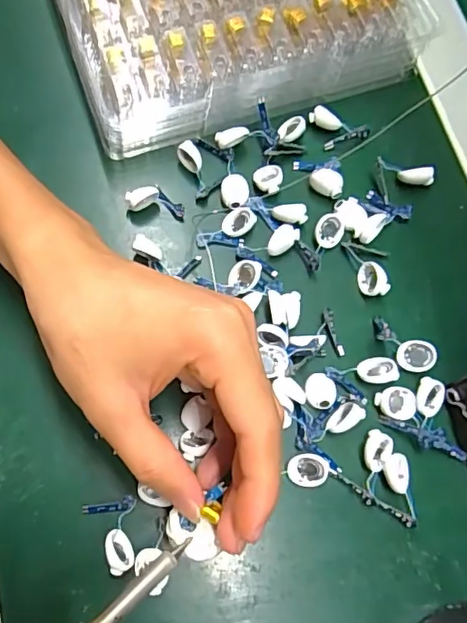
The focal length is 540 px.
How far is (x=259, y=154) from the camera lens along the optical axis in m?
0.327

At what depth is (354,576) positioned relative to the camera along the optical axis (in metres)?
0.255

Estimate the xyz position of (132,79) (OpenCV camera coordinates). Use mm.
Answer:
(-58, -128, 303)

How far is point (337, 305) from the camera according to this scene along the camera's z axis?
303mm

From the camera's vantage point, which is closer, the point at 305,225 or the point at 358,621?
the point at 358,621

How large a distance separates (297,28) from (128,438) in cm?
25.3

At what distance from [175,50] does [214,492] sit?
0.786 feet

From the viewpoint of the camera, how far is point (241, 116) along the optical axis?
1.054 feet

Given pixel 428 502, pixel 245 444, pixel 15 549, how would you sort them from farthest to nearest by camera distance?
pixel 428 502 > pixel 15 549 > pixel 245 444

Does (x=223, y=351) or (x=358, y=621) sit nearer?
(x=223, y=351)

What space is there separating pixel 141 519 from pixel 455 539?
5.85 inches

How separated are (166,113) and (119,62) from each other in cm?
3.8

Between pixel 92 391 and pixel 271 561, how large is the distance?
0.398 feet

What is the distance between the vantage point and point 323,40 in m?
0.324

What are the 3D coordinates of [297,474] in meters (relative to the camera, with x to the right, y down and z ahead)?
(0.029, 0.081, 0.265)

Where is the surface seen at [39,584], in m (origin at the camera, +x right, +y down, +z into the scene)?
(-0.092, 0.129, 0.233)

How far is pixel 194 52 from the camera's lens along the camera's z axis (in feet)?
1.029

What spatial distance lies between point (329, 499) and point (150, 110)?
0.748ft

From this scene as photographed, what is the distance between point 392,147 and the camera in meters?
0.337

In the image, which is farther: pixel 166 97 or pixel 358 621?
pixel 166 97

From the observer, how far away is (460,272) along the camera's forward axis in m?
0.322

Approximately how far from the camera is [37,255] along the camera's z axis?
0.720ft

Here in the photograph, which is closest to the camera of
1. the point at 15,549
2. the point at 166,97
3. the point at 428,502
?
the point at 15,549
